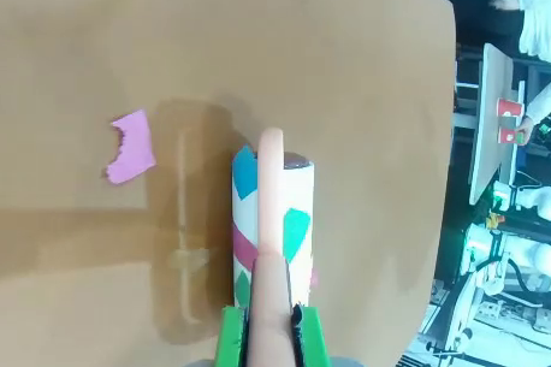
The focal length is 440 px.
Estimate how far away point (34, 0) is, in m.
0.130
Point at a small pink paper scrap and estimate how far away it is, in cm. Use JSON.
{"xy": [129, 149], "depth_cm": 18.3}
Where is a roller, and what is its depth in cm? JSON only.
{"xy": [273, 224], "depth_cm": 17.0}
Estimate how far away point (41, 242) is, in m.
0.156
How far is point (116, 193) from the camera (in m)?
0.181
